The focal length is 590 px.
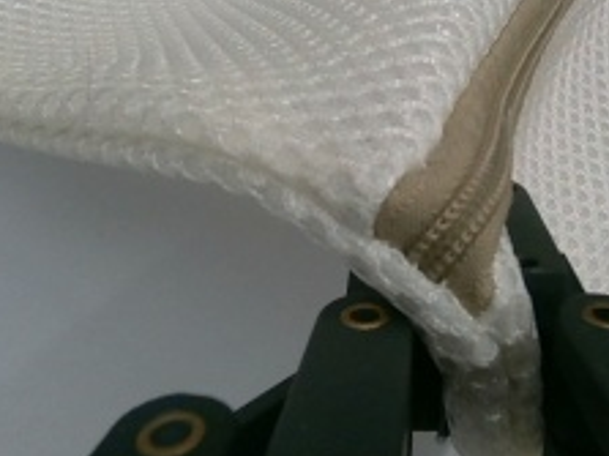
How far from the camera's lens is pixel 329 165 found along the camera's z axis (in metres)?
0.077

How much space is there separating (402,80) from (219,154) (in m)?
0.028

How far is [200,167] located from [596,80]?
0.105m

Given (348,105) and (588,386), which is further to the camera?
(348,105)

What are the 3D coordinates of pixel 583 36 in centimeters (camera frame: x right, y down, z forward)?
(7.0, -4.8, 13.9)

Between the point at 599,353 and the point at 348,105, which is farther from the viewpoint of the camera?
the point at 348,105

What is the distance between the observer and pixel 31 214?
0.452 feet

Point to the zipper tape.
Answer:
[495,121]

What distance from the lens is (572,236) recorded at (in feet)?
0.381

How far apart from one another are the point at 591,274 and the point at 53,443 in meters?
0.108

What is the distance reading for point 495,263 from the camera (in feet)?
0.251

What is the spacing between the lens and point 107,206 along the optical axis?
0.463 feet

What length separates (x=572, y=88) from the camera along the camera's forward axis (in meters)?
0.131

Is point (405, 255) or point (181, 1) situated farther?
point (181, 1)

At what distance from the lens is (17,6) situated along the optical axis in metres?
0.138

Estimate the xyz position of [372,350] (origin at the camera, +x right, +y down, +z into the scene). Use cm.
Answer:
(0.8, 1.4, 6.8)

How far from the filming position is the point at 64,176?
144mm

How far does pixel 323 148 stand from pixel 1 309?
0.083 metres
